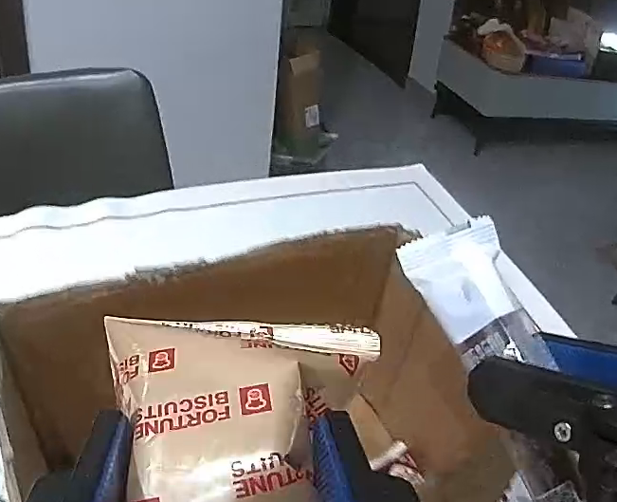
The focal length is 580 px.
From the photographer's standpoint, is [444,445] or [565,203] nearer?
[444,445]

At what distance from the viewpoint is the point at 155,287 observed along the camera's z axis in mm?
281

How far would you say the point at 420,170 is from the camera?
0.719m

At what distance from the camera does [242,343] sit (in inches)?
4.95

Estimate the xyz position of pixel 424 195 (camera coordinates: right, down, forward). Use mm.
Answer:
(136, -64, 673)

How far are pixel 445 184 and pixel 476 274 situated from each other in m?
2.070

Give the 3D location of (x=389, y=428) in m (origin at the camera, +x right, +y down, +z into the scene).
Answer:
(0.059, 0.124, 0.397)

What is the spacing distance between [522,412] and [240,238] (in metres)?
0.445

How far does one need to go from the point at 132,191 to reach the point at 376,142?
6.077ft

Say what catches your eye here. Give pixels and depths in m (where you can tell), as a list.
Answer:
- tan biscuit pack (215, 452): 0.105 m
- box (428, 338)

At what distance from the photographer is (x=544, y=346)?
16.6cm

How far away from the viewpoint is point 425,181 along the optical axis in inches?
27.51

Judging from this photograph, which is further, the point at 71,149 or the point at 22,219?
the point at 71,149

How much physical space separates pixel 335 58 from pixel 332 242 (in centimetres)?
304.0

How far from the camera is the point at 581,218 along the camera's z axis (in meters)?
2.139

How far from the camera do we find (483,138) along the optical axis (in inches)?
97.19

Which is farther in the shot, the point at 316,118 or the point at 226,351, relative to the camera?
the point at 316,118

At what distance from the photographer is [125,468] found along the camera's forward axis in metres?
0.105
